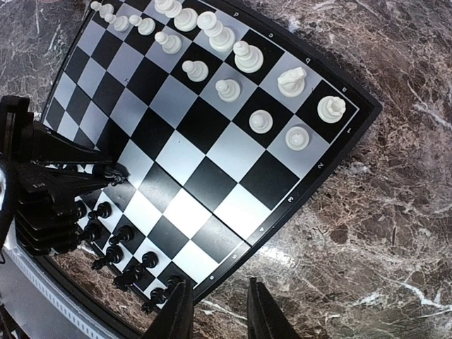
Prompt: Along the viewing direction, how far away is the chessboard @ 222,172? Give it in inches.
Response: Close to 7.0 inches.

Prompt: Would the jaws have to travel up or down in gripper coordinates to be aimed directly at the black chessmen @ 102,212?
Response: Shift down.

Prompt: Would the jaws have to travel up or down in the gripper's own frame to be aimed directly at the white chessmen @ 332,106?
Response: It's up in the gripper's frame.

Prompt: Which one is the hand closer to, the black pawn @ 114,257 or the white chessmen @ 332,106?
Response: The white chessmen is the nearer one.

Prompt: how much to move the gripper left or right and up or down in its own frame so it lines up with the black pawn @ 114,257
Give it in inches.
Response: Go 4.2 inches left and 3.3 inches down.

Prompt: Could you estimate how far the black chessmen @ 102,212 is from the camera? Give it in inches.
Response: The black chessmen @ 102,212 sits about 8.3 inches away.

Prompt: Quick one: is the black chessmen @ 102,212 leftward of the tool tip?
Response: yes

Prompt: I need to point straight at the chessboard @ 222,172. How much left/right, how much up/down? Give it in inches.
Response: I'd say 0.0 inches right and 0.3 inches up.

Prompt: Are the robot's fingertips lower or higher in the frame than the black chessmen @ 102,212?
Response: The robot's fingertips are lower in the frame.

